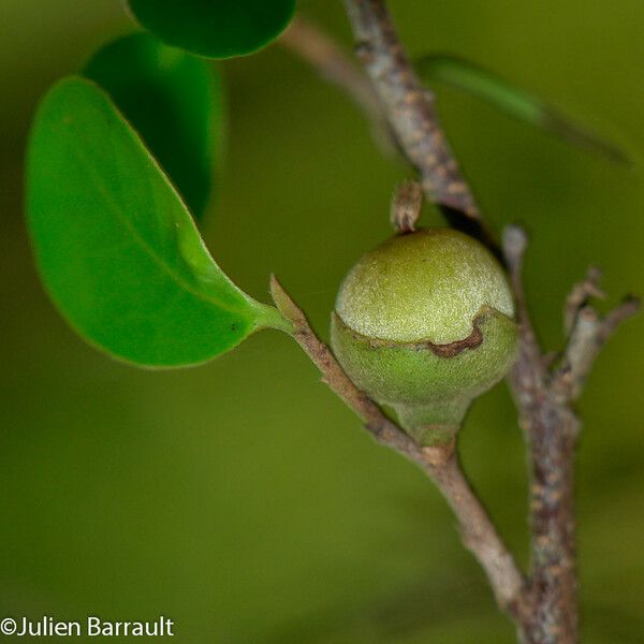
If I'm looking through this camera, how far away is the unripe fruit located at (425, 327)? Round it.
Somewhere near 8 centimeters.
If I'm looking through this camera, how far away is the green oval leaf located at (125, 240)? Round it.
Somewhere near 9 centimeters.
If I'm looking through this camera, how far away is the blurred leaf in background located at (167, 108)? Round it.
Somewhere near 11 centimeters.
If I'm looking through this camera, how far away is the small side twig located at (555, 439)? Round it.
Somewhere near 10 centimeters.
